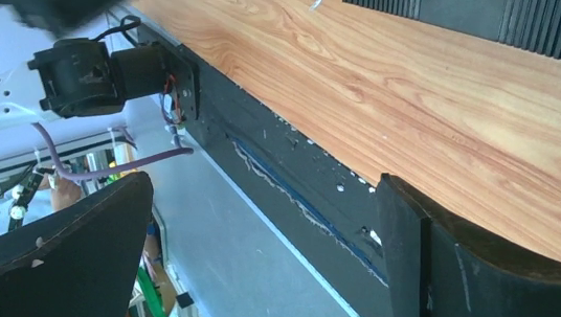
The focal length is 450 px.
* **camera depth of point [383, 187]:** 13.4 centimetres
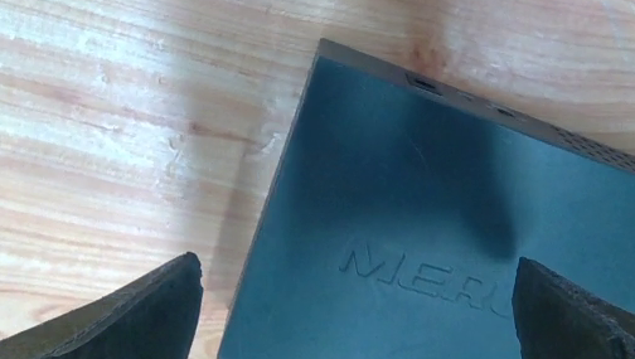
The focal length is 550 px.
* **camera depth of point [97, 261]:** 18.4 centimetres
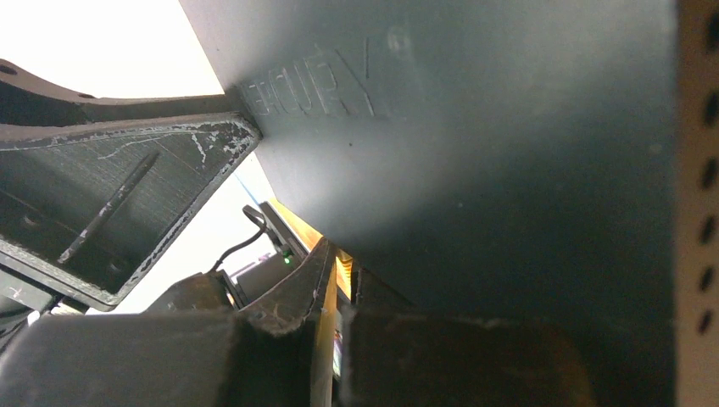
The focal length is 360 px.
* **camera depth of point [266, 289]:** 33.3 centimetres
